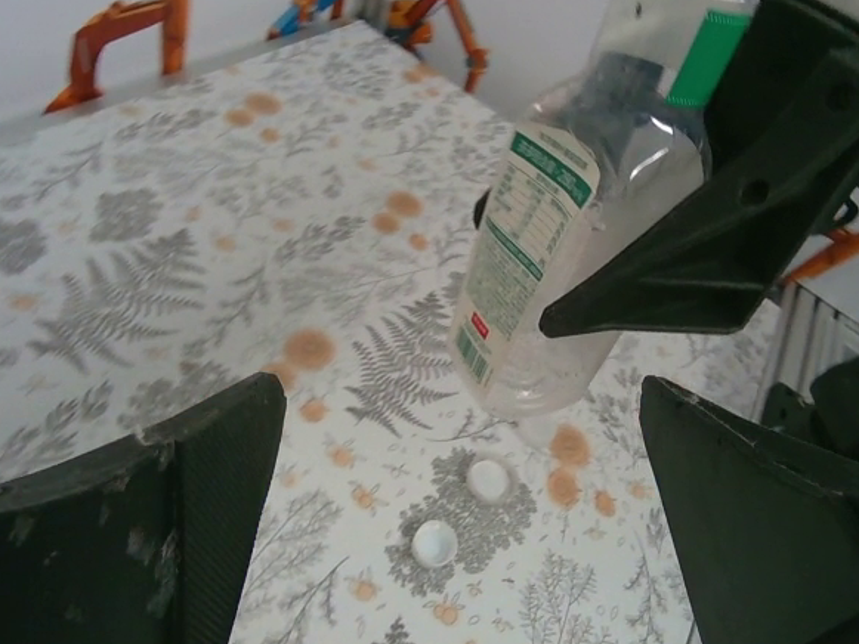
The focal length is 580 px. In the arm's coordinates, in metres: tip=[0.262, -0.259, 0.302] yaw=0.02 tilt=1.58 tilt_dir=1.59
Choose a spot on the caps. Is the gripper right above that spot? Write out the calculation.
Caps: pixel (435, 544)
Where the gripper would land: (330, 630)
Error right in the picture ~ 0.066 m
Error up in the picture ~ 0.060 m
Picture right, in the arm's axes = (cos(yaw), sin(yaw)) = (cos(0.02), sin(0.02)) = (1.000, 0.020)
Picture up, in the arm's axes = (-sin(yaw), cos(yaw)) = (-0.020, 1.000)
Move = error right * picture right + error up * picture up = 0.066 * (1.000, 0.020) + 0.060 * (-0.020, 1.000) = (0.065, 0.061) m
Target = tip + move = (0.262, -0.259) + (0.065, 0.061) = (0.327, -0.198) m
Distance to move = sqrt(0.065**2 + 0.061**2) = 0.089 m
Lined up (within 0.02 m)? 0.089 >= 0.02, so no
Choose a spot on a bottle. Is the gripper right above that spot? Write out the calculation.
Bottle: pixel (534, 273)
Where the gripper would land: (330, 630)
Error right in the picture ~ 0.033 m
Error up in the picture ~ 0.065 m
Picture right, in the arm's axes = (cos(yaw), sin(yaw)) = (cos(0.02), sin(0.02)) = (1.000, 0.020)
Picture up, in the arm's axes = (-sin(yaw), cos(yaw)) = (-0.020, 1.000)
Move = error right * picture right + error up * picture up = 0.033 * (1.000, 0.020) + 0.065 * (-0.020, 1.000) = (0.032, 0.066) m
Target = tip + move = (0.262, -0.259) + (0.032, 0.066) = (0.294, -0.193) m
Distance to move = sqrt(0.032**2 + 0.066**2) = 0.073 m
Lined up (within 0.02 m)? 0.073 >= 0.02, so no
